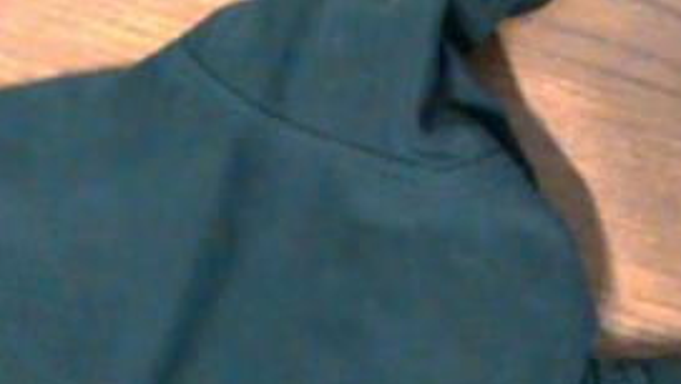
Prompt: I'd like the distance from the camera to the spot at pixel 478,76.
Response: approximately 311 mm

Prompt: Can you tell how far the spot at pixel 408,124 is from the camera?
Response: approximately 306 mm

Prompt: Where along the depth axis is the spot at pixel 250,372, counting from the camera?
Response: approximately 302 mm

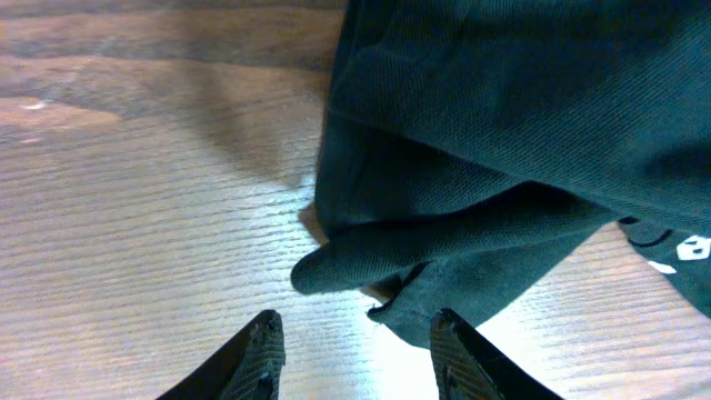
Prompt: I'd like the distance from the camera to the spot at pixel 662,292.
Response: approximately 169 mm

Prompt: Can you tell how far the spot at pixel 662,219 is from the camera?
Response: approximately 99 mm

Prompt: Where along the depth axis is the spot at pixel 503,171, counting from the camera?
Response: approximately 96 mm

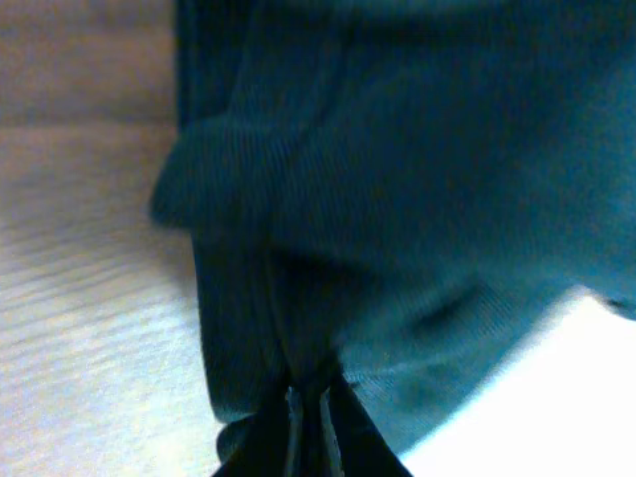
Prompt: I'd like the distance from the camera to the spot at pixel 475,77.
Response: approximately 107 mm

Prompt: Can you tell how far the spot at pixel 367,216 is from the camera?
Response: approximately 107 mm

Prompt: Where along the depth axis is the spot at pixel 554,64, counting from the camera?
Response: approximately 109 mm

